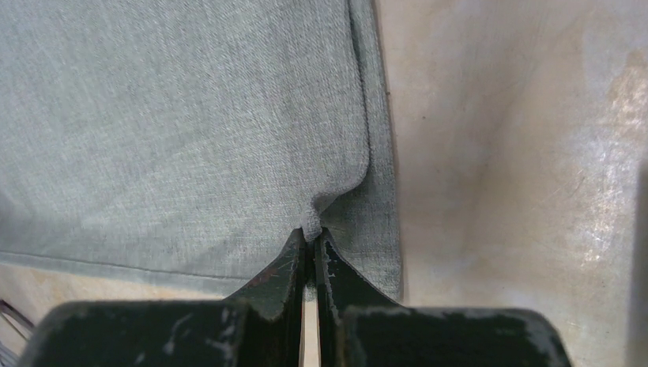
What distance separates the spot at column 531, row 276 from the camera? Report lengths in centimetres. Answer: 12.1 centimetres
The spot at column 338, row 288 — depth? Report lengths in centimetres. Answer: 8.2 centimetres
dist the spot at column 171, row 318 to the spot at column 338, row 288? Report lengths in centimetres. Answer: 5.5 centimetres
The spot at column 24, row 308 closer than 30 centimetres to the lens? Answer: no
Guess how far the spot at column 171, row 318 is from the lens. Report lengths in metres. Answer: 0.032 metres
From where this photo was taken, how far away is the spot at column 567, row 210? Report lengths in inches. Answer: 4.3 inches
